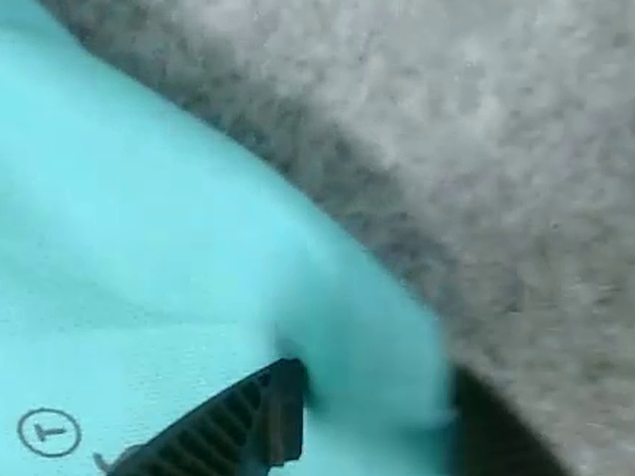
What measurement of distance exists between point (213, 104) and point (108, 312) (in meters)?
0.046

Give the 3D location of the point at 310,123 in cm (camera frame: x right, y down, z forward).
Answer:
(-0.1, -2.2, 12.6)

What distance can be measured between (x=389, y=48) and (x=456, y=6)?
14 mm

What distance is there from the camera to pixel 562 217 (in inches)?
4.98

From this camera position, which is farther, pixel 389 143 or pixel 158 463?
pixel 389 143

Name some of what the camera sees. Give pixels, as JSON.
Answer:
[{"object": "teal shirt", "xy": [85, 259]}]

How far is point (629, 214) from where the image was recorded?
12.5cm

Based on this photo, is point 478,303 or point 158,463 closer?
point 158,463

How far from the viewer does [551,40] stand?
118mm

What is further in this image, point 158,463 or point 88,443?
point 88,443

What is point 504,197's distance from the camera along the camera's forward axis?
127mm

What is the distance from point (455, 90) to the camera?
0.122 m

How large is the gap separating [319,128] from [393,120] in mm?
14

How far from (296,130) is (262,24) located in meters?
0.020

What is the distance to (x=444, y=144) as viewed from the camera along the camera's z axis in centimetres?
12.5

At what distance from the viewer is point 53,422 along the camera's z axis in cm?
14.0

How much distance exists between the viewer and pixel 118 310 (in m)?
0.130

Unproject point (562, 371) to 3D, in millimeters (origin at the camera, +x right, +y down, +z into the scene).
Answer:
(52, 28, 136)
